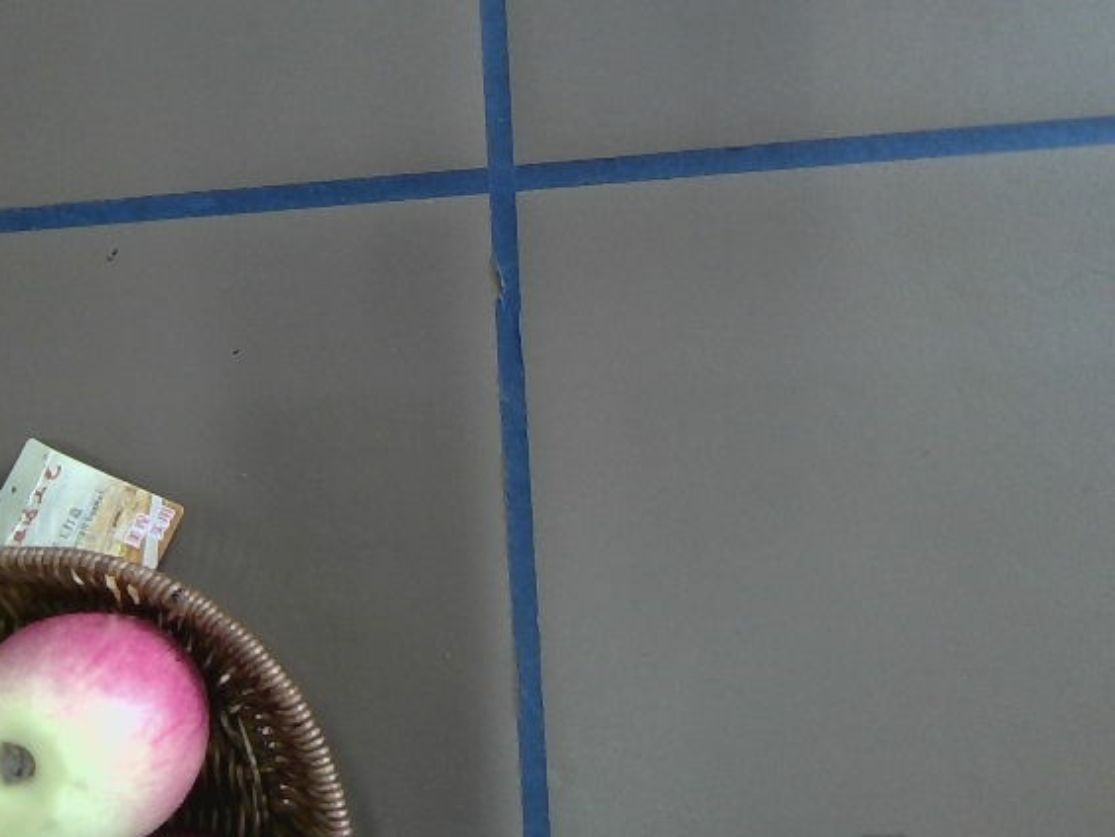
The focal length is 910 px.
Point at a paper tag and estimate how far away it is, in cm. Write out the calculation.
Pixel: (79, 504)
Edge pixels: (2, 486), (160, 558)
Apparent size = √((160 − 2)² + (558 − 486)²) = 174 px
Real size ≈ 7.2 cm
Depth = focal length × real size ÷ apparent size = 910 × 7.2 ÷ 174 = 37.7 cm
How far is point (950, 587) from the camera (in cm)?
33.3
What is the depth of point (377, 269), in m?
0.36
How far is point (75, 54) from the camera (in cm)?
37.2
